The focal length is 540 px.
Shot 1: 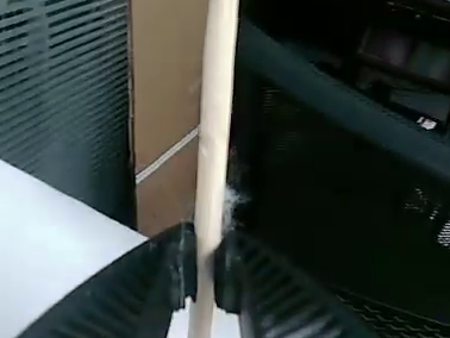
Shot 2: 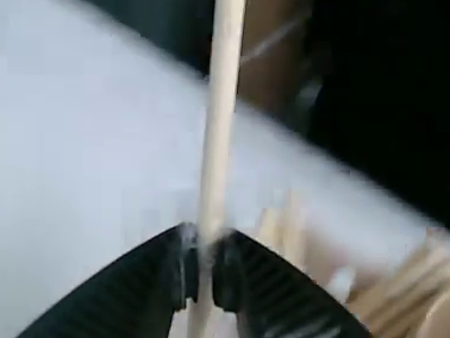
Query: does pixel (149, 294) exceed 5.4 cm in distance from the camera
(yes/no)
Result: Yes.
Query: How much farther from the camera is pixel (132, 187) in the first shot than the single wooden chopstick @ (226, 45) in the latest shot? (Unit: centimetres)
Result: 118.3 cm.
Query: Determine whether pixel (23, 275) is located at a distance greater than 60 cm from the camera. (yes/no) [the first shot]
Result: No.
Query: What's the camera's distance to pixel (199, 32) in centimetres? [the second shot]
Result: 129.4 cm.
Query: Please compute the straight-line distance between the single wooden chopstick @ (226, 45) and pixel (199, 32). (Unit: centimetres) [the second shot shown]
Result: 120.9 cm.
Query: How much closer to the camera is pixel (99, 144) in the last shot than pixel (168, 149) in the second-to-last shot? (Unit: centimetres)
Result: 90.7 cm.
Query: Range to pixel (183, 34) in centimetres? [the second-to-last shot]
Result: 124.3 cm.
